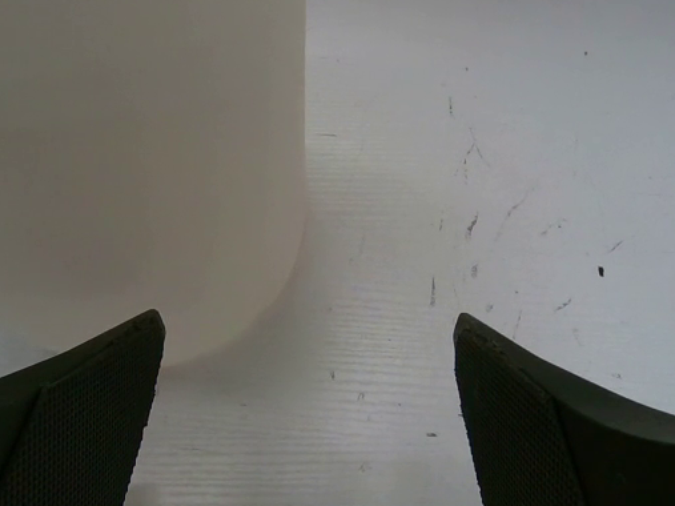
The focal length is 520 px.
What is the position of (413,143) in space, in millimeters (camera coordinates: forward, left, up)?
(300, -43, 62)

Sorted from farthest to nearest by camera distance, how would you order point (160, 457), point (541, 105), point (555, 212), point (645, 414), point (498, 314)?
point (541, 105) > point (555, 212) > point (498, 314) > point (160, 457) > point (645, 414)

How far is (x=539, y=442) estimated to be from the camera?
0.284 feet

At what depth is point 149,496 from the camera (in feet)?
0.72

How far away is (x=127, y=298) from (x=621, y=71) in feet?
1.02

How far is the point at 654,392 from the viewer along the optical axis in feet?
0.79

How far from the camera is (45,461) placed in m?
0.09

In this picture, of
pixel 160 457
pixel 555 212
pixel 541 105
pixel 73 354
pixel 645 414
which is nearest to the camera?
pixel 645 414

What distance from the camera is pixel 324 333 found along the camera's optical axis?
0.25 metres

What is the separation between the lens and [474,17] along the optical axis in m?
0.34

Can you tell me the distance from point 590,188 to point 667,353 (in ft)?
0.31

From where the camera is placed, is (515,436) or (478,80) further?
(478,80)

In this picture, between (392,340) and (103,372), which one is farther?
(392,340)

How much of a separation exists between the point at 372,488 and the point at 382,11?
28.8 centimetres

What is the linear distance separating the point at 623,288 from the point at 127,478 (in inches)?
9.52

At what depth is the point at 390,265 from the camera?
0.876 feet

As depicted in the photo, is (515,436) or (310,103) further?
(310,103)

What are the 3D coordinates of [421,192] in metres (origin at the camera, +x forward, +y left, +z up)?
(0.286, -0.045, 0.033)

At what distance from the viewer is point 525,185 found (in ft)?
0.94

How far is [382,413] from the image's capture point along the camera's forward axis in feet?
0.77

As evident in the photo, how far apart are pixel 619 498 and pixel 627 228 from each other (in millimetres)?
248

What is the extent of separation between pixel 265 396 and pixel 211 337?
37mm

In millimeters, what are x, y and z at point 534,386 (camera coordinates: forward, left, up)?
(91, -35, -24)
